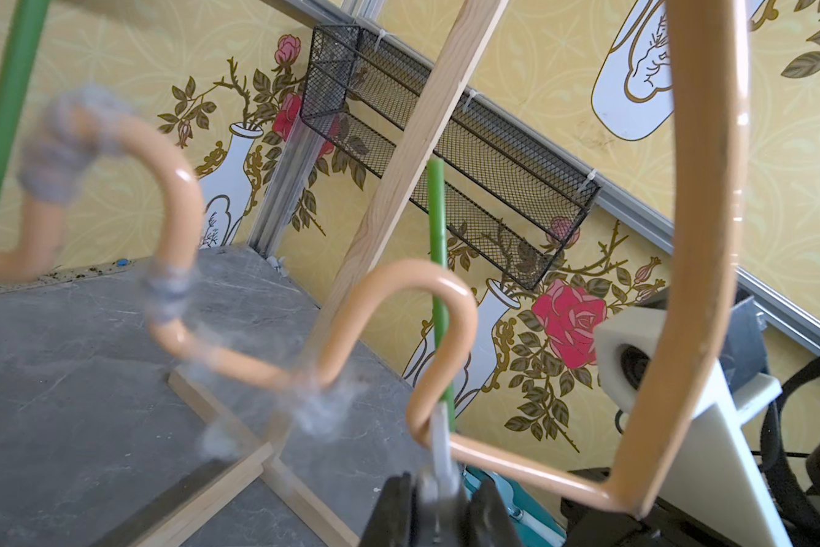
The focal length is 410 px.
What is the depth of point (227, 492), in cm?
36.9
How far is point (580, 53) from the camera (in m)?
0.570
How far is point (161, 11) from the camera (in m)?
0.444
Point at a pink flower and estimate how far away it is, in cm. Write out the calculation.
Position in the image: (566, 308)
Endpoints: (555, 352), (585, 292)
Apparent size = √((585 - 555)² + (352 - 292)²) = 67 px
Physical size ≈ 10.0 cm
Depth = focal length · physical size / apparent size = 410 · 10.0 / 67 = 61.2 cm
